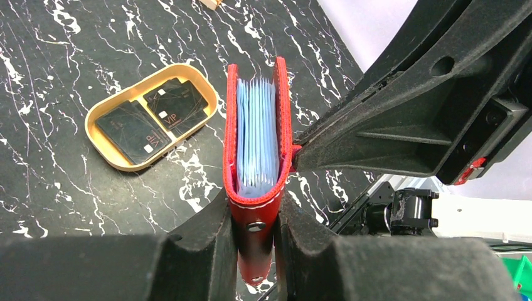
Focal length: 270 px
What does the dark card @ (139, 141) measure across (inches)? 2
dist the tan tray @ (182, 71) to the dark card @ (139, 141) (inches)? 5
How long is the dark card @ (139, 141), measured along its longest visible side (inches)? 3
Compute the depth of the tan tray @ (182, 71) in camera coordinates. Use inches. 18
